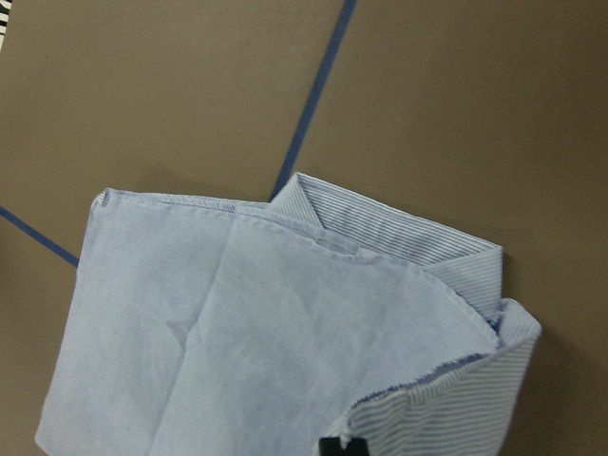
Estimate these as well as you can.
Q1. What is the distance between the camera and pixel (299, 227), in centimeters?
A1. It's 35.0 cm away.

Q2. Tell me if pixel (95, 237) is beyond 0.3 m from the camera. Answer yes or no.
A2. Yes.

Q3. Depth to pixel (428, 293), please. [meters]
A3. The depth is 0.311 m.

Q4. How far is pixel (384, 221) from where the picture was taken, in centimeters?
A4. I'd estimate 33.2 cm.

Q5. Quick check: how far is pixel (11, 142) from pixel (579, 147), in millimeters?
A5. The distance is about 559 mm.

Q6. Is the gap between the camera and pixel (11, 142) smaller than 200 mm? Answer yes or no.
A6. No.

